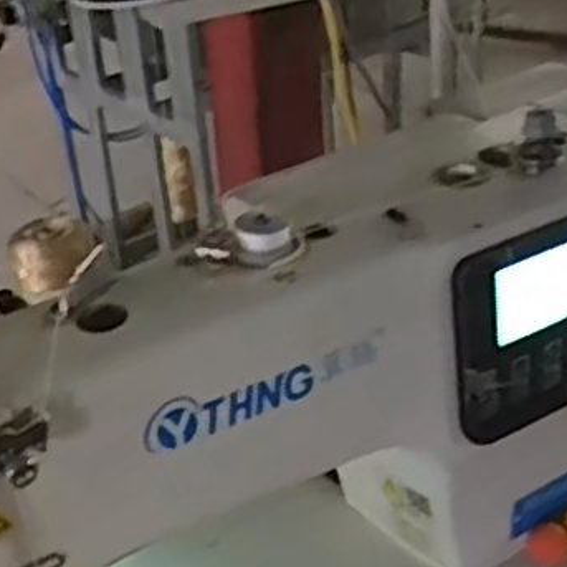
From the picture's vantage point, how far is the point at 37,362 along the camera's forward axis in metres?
0.41

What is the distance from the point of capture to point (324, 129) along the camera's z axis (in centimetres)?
119.4

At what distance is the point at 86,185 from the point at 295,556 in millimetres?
1675

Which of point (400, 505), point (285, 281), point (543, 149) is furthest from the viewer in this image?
point (400, 505)

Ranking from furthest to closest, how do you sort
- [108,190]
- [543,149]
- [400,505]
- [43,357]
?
[108,190] → [400,505] → [543,149] → [43,357]

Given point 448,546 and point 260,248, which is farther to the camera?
point 448,546

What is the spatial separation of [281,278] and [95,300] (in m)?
0.08

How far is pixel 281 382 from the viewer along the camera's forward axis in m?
0.45

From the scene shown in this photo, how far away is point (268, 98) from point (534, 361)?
70.5 centimetres

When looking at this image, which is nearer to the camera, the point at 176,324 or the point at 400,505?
the point at 176,324

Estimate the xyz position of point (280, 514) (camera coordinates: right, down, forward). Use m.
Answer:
(-0.002, 0.146, 0.646)

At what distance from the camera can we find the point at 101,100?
6.696 ft

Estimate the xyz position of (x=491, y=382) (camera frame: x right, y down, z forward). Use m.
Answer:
(0.100, 0.048, 0.503)

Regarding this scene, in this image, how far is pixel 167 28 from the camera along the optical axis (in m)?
1.69

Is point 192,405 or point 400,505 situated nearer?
point 192,405

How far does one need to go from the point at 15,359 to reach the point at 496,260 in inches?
8.61

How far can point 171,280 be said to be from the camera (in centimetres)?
46.7

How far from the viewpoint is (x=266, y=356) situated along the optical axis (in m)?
0.47

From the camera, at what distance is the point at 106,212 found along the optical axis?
221.7 cm

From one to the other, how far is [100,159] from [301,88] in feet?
3.43

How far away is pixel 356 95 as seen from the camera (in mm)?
1215

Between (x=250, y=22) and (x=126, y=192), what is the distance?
3.525 ft

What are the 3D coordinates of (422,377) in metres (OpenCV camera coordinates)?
(0.065, 0.045, 0.489)
